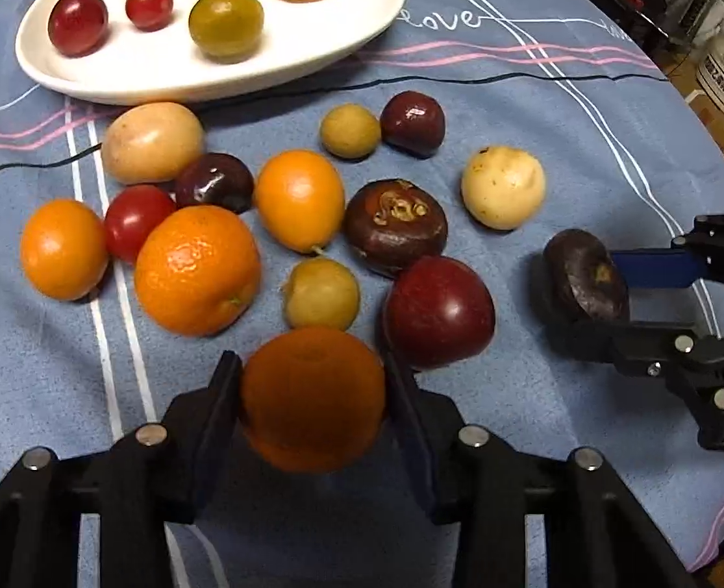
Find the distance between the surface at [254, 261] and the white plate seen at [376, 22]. ~144 mm
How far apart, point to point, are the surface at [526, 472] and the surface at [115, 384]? ~133 mm
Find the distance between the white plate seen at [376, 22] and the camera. ~171 mm
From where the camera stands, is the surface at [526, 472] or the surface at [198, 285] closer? the surface at [526, 472]
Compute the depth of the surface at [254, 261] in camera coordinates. ~125 mm
